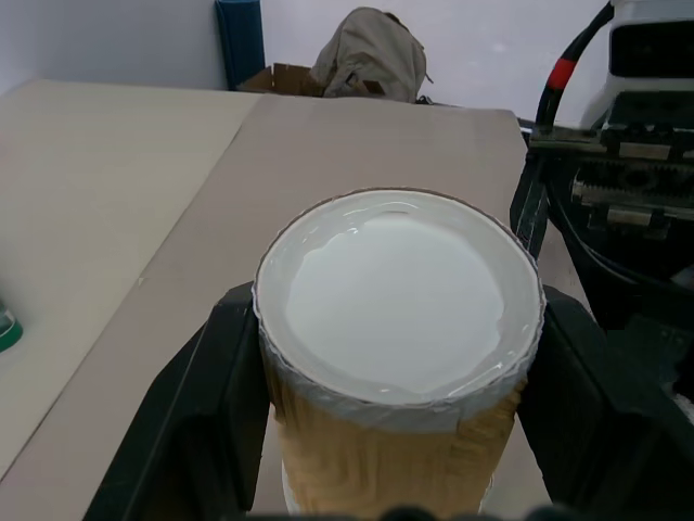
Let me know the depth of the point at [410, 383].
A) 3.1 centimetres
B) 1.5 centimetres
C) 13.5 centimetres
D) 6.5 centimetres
D)
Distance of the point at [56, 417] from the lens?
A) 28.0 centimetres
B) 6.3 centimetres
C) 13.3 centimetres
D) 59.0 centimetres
A)
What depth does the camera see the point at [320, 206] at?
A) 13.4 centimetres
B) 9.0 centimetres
B)
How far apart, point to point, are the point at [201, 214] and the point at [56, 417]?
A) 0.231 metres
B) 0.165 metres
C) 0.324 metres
A)
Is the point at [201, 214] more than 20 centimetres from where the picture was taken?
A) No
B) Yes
B)
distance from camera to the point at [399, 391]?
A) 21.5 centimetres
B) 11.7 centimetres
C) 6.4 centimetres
C)
